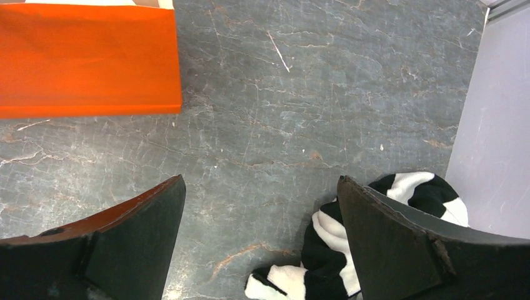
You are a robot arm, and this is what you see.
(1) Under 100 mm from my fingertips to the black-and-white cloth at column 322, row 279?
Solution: no
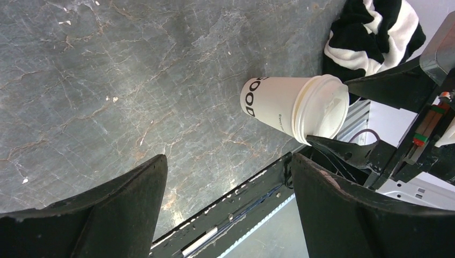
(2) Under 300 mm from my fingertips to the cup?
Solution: yes
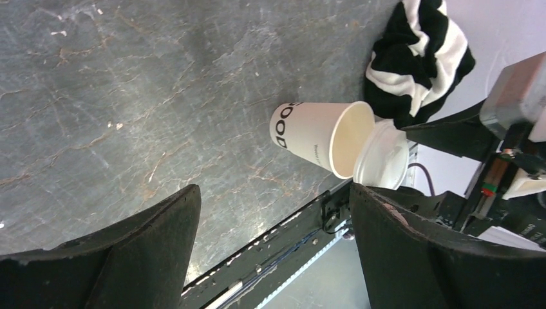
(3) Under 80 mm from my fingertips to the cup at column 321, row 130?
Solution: no
